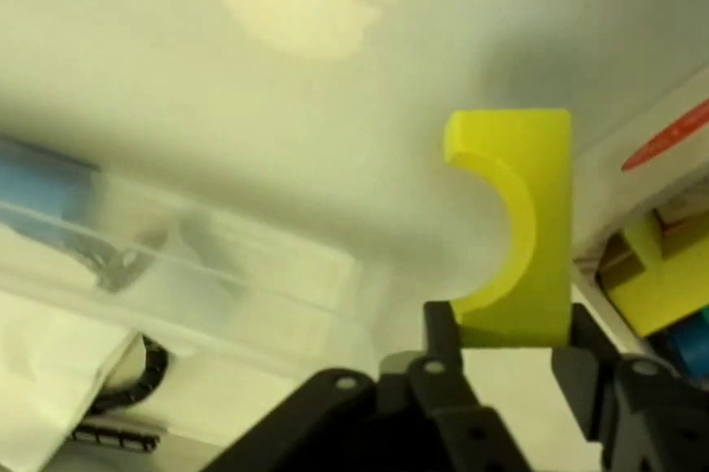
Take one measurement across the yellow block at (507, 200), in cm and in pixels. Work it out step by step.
Real size ≈ 6.2 cm
Endpoints: (506, 110), (510, 347)
Size in pixels = sqrt((510 - 506)^2 + (347 - 110)^2) = 237 px
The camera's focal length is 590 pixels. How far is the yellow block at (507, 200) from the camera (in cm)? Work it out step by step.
Distance from the camera = focal length * real size / size in pixels = 590 * 6.2 / 237 = 15.4 cm
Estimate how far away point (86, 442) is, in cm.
35.3
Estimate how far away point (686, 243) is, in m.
0.228
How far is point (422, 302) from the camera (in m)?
0.305
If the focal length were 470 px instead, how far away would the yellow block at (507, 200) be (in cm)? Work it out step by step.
Distance from the camera = focal length * real size / size in pixels = 470 * 6.2 / 237 = 12.3 cm
